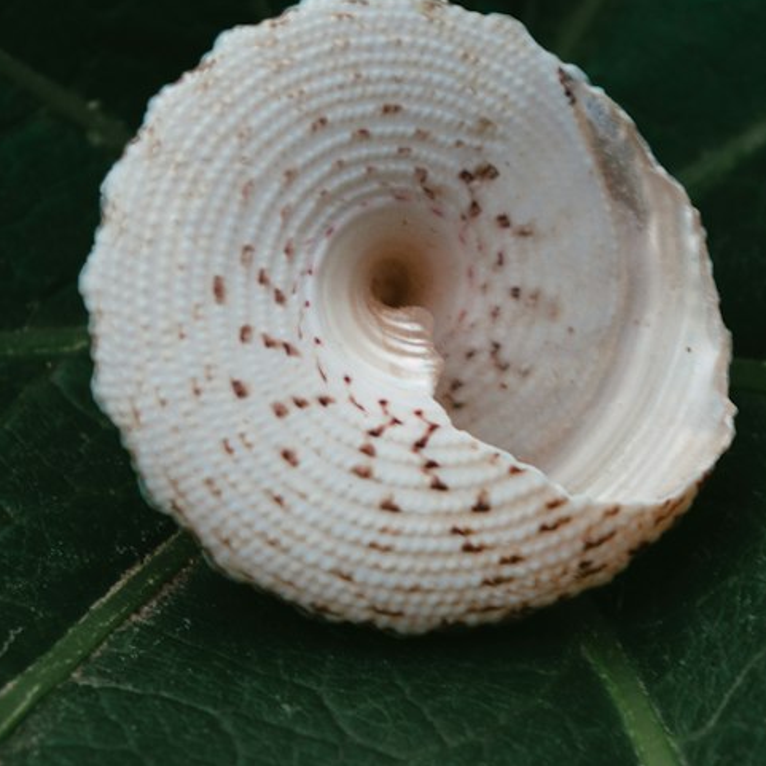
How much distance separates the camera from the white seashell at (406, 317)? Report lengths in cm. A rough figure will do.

Roughly 19 cm.

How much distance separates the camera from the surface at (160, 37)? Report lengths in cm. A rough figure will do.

Roughly 21 cm.

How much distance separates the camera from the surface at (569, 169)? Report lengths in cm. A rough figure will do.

Roughly 19 cm.

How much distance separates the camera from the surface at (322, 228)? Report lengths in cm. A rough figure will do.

Roughly 19 cm.

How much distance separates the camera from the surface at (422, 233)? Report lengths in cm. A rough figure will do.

Roughly 19 cm.

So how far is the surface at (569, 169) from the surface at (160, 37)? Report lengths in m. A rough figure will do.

About 0.03 m, straight-line.

